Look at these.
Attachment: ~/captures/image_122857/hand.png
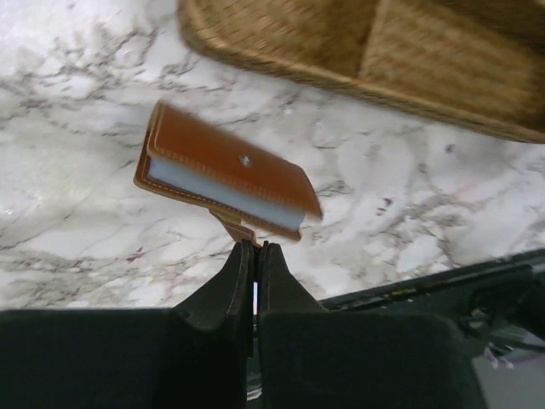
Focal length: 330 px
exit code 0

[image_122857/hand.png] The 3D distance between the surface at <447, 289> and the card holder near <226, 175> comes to 0.33 metres.
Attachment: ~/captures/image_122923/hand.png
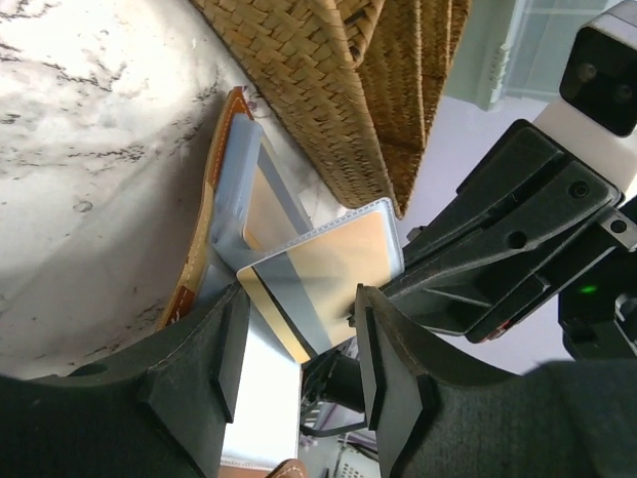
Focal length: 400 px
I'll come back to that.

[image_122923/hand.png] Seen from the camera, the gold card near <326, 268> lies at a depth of 0.15 metres.
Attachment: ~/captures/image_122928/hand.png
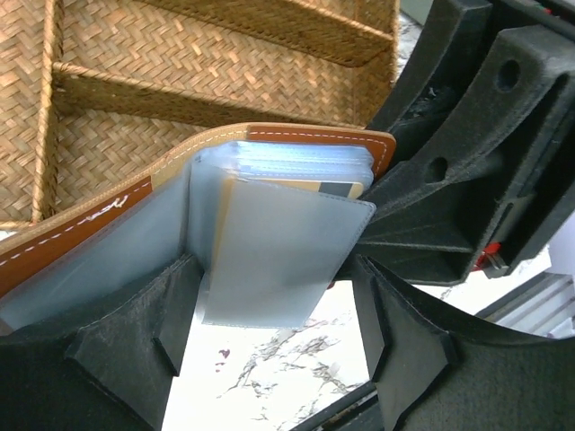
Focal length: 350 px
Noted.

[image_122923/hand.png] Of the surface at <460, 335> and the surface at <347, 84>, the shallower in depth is the surface at <347, 84>.
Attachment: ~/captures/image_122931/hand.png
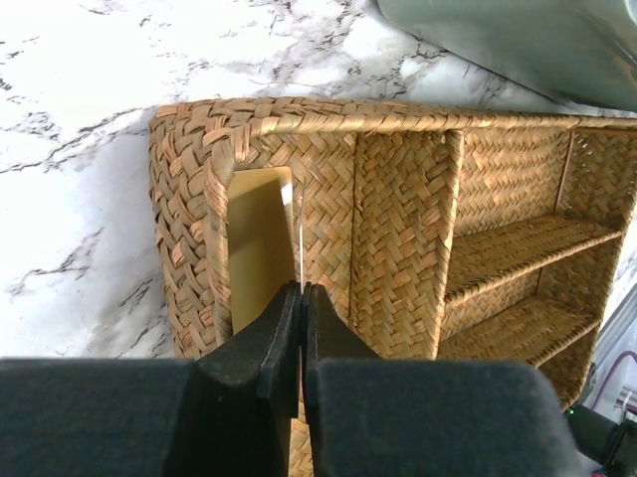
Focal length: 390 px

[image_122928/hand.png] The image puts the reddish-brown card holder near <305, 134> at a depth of 0.13 metres.
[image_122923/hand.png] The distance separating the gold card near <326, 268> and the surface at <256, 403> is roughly 0.06 metres.
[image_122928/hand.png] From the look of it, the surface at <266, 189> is 0.12 metres from the camera.
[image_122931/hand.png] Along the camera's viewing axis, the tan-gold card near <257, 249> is 0.16 metres out.
